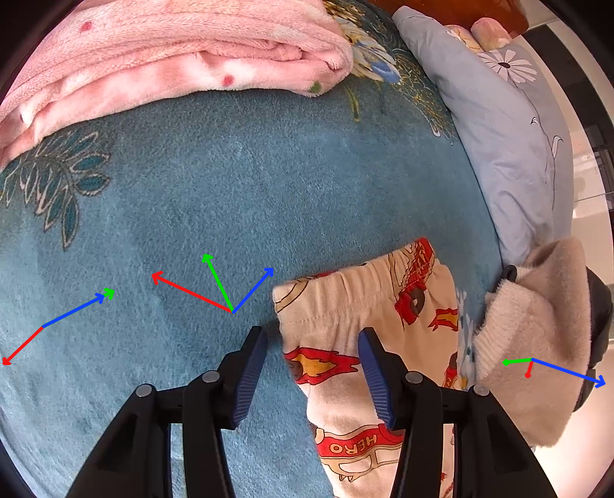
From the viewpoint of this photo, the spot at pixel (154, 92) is 10.1 centimeters away.
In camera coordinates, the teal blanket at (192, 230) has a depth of 12.2 centimeters.
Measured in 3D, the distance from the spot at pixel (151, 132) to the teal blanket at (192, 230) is 8.0 centimeters.
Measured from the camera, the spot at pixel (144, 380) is 9.6 centimeters away.
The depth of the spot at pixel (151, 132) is 11.3 centimeters.
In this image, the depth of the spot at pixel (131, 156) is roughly 10.7 centimeters.
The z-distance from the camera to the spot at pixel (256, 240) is 13.9 centimeters.
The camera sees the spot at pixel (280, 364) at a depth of 13.4 centimeters.
